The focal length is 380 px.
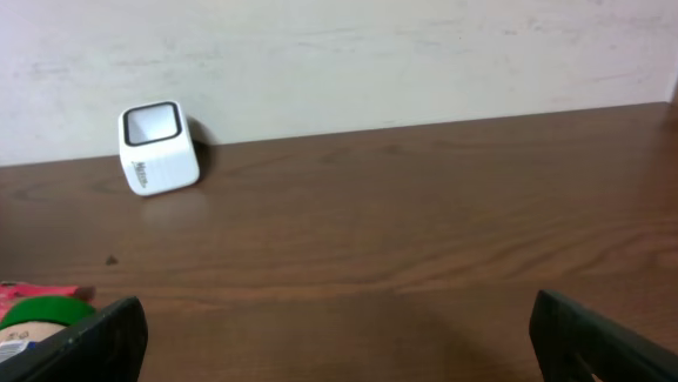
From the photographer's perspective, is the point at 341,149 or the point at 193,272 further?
the point at 341,149

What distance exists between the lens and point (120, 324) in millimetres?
83

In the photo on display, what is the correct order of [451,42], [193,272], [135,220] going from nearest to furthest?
[193,272] → [135,220] → [451,42]

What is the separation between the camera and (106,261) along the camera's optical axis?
1.247ft

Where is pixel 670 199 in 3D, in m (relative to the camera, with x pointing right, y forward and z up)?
(0.334, 0.386, -0.008)

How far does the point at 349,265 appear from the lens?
0.34m

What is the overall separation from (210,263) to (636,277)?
361mm

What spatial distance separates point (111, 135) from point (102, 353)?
61.6 cm

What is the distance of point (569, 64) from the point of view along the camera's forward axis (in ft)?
1.84

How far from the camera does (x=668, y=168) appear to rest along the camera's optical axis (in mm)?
433

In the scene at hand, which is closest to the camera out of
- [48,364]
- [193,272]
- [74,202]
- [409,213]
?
[48,364]

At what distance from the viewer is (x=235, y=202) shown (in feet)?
1.48

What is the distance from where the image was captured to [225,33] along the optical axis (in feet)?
1.71

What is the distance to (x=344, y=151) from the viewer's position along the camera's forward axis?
1.787 ft

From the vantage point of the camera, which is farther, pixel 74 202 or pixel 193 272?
pixel 74 202

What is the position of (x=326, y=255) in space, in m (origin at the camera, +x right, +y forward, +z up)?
(-0.012, 0.358, -0.060)

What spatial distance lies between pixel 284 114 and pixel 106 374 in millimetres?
532

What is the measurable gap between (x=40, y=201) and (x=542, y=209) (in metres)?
0.62

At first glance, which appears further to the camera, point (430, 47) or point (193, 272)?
point (430, 47)

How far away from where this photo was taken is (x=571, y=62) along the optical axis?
1.838ft

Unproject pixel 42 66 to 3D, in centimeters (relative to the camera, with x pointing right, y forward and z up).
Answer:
(-42.6, 53.4, 17.9)

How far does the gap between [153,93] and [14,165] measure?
0.28m

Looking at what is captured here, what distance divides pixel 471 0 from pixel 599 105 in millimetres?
279
